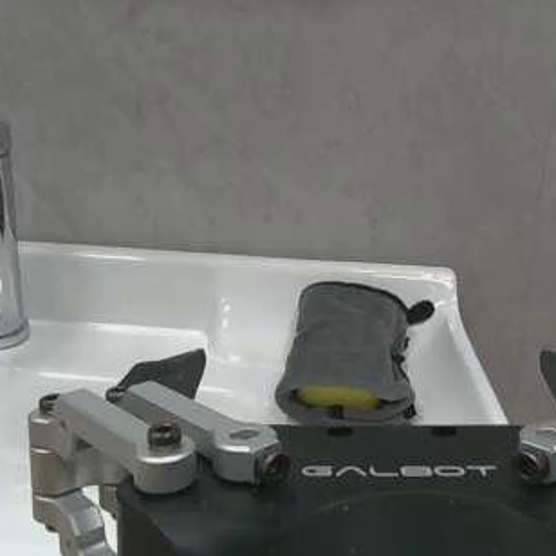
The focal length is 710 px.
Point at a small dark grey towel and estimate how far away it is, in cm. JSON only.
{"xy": [351, 342], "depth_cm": 54.8}
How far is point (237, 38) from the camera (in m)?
0.629
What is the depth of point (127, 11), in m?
0.620
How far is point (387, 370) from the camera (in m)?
0.528
